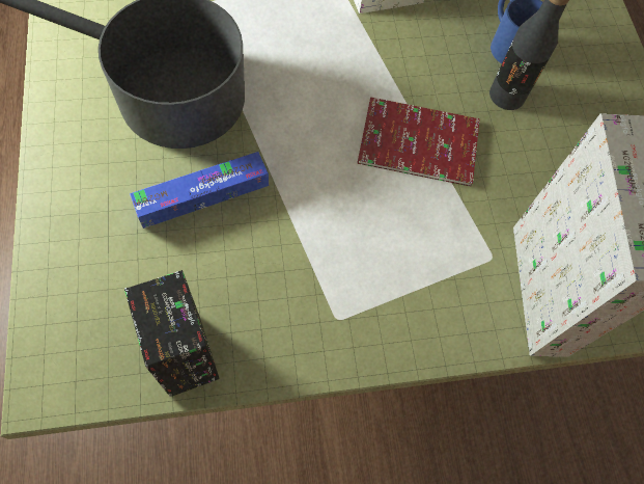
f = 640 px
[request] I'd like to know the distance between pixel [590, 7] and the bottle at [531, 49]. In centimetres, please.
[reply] 32.7 cm.
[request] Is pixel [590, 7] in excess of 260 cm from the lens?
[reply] No.
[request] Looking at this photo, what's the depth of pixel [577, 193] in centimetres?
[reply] 73.9 cm.
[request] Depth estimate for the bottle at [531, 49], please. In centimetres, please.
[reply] 91.1 cm.
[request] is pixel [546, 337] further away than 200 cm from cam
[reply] No.
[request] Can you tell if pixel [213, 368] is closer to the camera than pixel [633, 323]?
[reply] Yes.
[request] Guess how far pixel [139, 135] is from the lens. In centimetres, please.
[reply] 97.1 cm.
